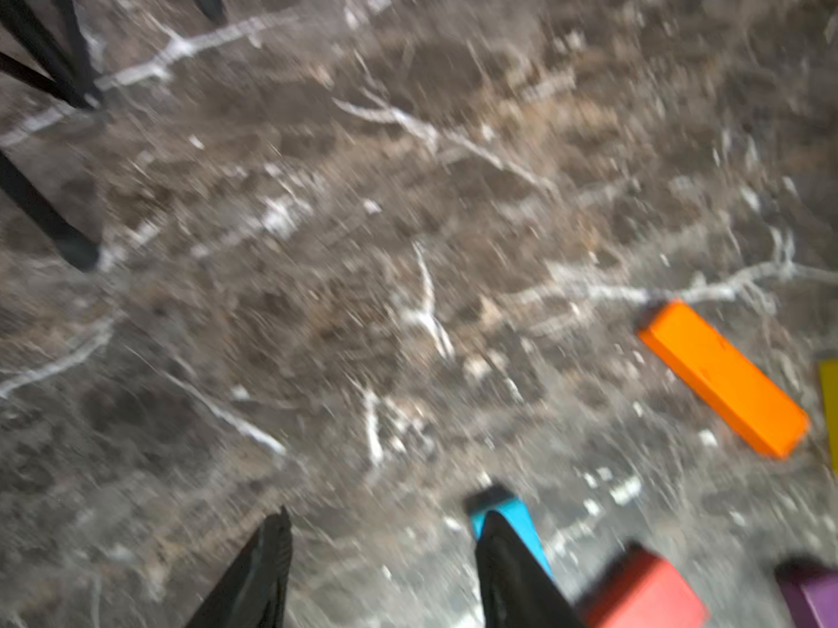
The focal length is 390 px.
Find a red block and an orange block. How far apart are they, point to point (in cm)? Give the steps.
Red block: pixel (647, 612), depth ≈ 18.9 cm
Orange block: pixel (766, 417), depth ≈ 21.3 cm
Difference across the image ≈ 11.8 cm
Depth difference = 21.3 - 18.9 = 2.4 cm
Total distance = sqrt(difference across the image^2 + depth difference^2) = sqrt(11.8^2 + 2.4^2) = 12.0 cm
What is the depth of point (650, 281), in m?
0.249
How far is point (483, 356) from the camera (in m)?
0.236
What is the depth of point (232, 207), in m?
0.265
